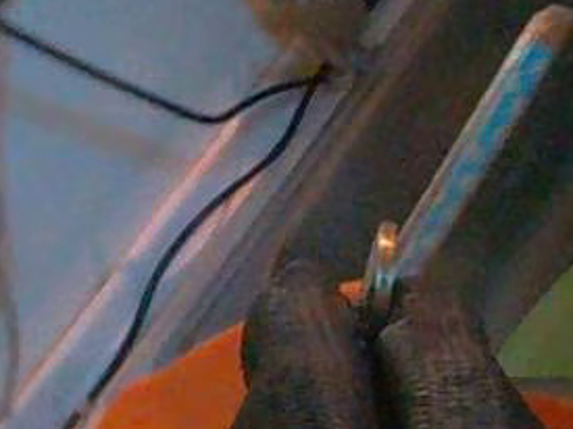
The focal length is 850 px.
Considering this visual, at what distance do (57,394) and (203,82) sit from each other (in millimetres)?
225

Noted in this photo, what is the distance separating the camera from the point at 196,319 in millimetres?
481

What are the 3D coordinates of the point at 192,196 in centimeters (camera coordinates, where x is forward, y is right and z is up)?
(56.6, -6.3, 1.1)

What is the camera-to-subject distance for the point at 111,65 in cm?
54.1

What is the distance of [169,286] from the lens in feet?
1.792

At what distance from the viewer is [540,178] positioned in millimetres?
574

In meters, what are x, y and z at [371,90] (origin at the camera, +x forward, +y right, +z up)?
(0.543, 0.054, 0.078)

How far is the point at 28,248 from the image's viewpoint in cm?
51.4

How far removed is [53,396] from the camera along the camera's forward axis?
1.674 feet

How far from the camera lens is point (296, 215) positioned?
1.635 feet

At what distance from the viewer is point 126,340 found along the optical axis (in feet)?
1.737

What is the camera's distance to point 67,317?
0.528 meters

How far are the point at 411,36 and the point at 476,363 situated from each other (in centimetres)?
50.6

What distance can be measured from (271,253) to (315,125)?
0.124m

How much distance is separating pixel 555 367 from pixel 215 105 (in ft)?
0.912

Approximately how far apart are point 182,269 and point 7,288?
10.9cm

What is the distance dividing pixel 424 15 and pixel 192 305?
0.811 feet

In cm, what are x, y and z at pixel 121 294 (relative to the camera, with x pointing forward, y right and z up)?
(54.0, -10.6, -5.2)
